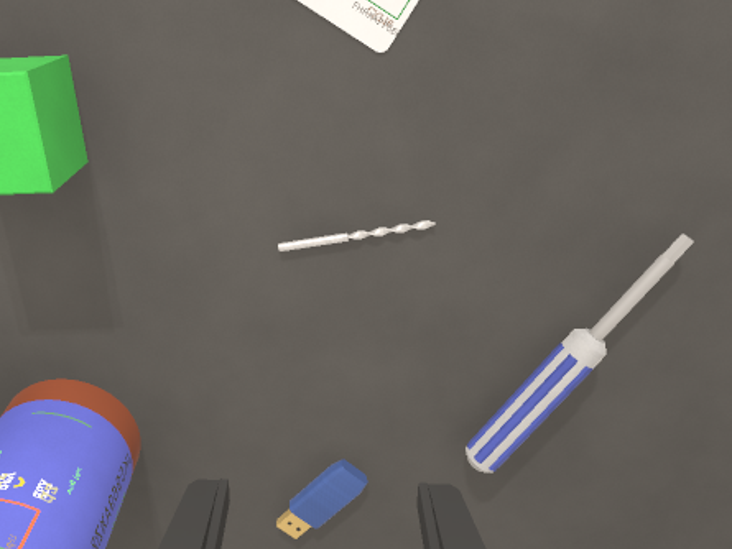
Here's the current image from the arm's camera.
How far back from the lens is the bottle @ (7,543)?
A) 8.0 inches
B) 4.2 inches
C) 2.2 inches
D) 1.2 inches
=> A
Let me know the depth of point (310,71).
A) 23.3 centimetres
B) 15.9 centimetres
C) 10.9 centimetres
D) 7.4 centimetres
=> A
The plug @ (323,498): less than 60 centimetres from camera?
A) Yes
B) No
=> A
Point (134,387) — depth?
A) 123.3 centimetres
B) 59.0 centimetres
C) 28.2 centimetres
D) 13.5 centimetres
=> C
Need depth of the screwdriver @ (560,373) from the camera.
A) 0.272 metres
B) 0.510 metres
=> A
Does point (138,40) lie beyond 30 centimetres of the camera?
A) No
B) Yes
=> A
